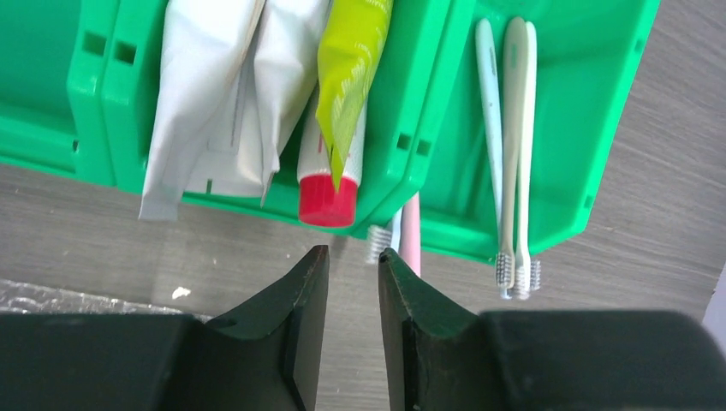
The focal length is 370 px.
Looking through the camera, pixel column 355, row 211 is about 17cm away.
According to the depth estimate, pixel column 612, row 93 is 20cm from the camera.
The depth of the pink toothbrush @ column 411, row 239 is 19cm.
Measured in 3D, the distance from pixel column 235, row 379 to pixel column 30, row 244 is 22cm.
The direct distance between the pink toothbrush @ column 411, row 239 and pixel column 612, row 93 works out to 14cm.
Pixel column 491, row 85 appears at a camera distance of 23cm.
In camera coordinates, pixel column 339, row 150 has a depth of 15cm.
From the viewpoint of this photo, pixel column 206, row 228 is 22cm away.
